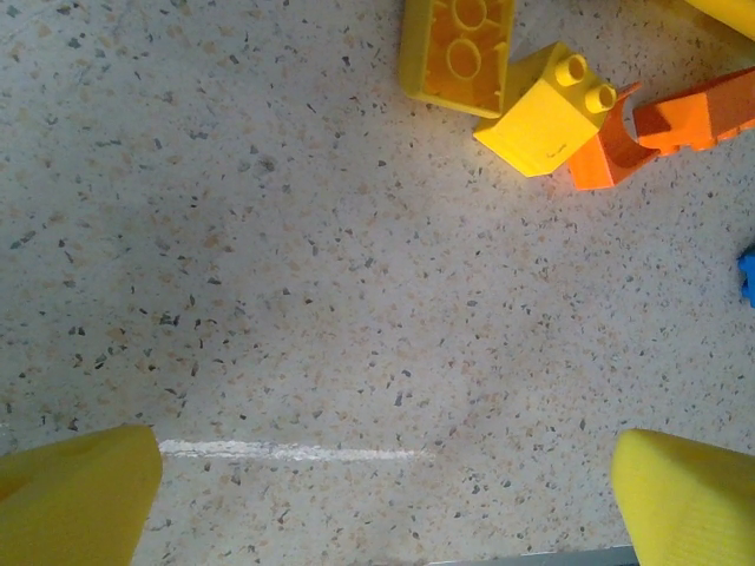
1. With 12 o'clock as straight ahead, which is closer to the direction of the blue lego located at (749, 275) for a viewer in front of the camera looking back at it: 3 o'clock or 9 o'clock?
9 o'clock
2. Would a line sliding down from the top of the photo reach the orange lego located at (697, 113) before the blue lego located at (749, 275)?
yes
